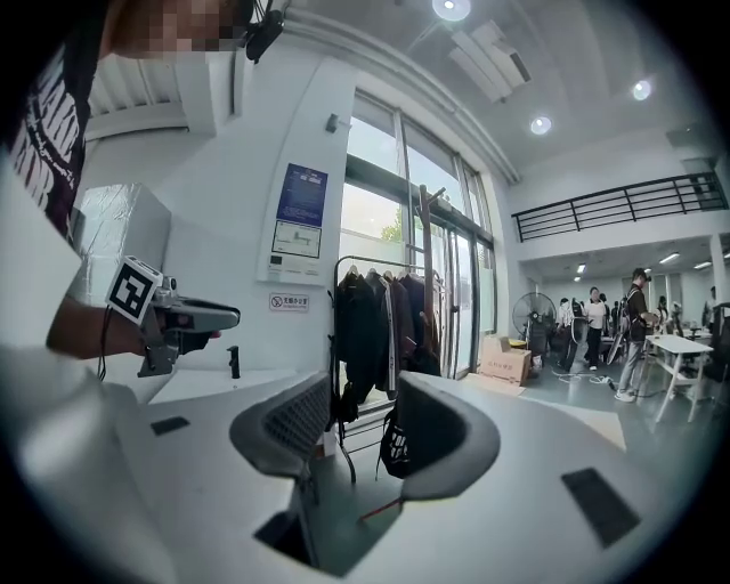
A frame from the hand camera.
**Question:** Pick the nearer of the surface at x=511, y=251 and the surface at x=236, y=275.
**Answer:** the surface at x=236, y=275

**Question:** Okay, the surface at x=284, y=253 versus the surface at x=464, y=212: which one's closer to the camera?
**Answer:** the surface at x=284, y=253

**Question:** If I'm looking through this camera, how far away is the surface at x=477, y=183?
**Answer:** 3.45 meters

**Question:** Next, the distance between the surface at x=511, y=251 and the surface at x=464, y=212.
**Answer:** 1.60 meters

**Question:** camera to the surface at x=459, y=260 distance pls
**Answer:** 2.39 meters

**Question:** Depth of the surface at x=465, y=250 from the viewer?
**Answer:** 2.67 meters

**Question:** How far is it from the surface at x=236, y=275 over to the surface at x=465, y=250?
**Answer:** 3.12 meters

